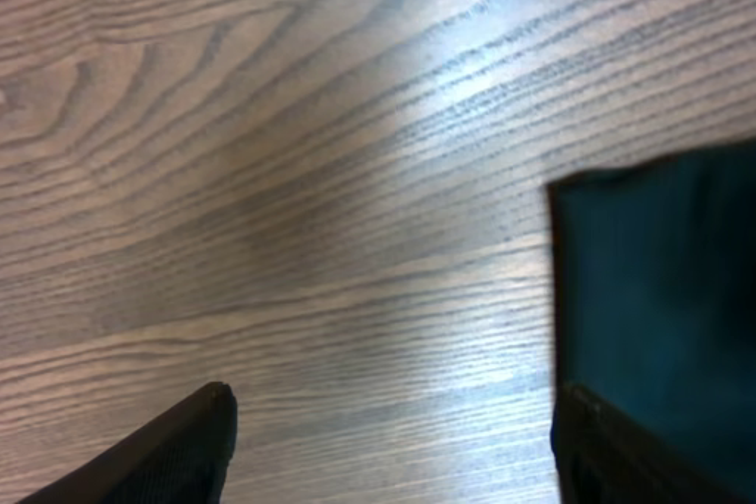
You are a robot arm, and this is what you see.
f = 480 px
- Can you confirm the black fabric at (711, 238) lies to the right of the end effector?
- yes
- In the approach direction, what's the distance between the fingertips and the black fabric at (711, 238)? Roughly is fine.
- about 5 inches
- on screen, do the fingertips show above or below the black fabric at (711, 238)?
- below
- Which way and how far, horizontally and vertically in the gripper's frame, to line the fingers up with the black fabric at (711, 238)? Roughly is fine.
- right: 6 inches and down: 1 inch
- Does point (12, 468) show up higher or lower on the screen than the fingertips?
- lower
